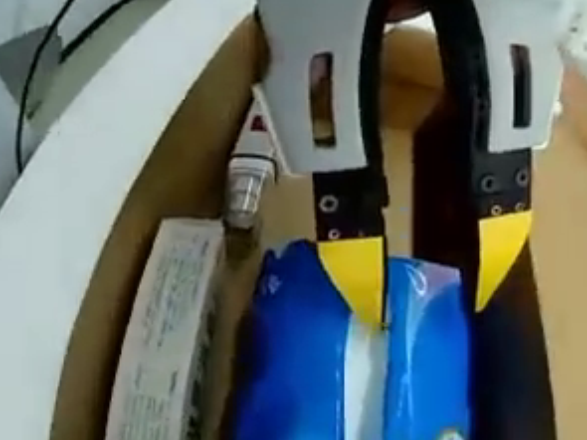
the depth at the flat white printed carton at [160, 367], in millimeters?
135 mm
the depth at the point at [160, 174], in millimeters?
174 mm
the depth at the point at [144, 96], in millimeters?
328 mm
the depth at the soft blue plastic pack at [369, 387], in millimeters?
137 mm
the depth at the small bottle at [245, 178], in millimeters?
237 mm
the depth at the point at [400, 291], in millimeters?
162 mm
